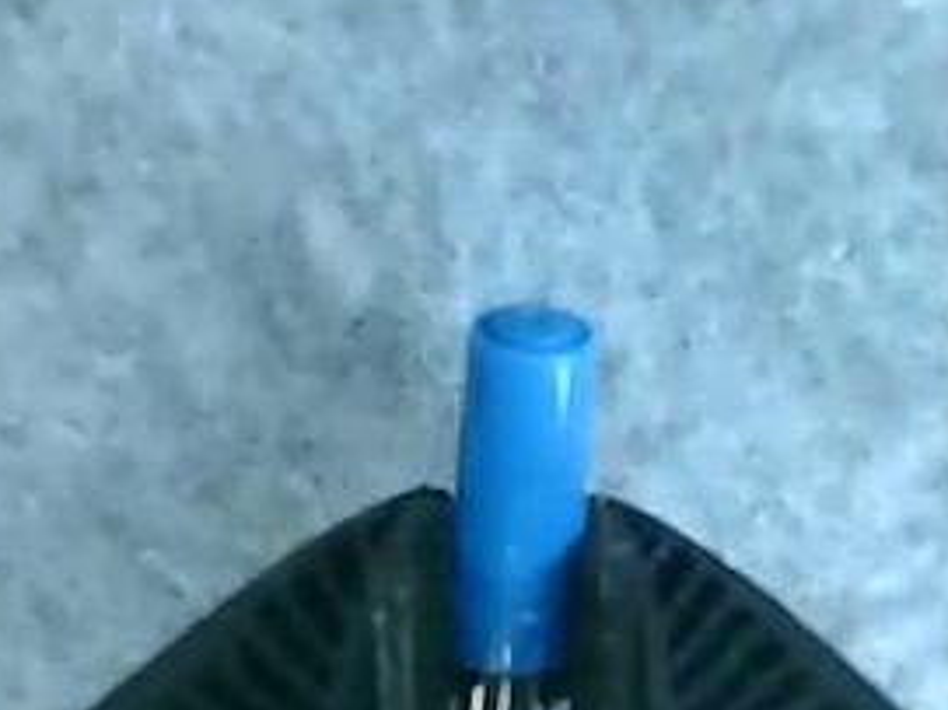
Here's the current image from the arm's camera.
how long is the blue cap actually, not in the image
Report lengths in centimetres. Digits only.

2.7

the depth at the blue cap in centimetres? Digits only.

11.0

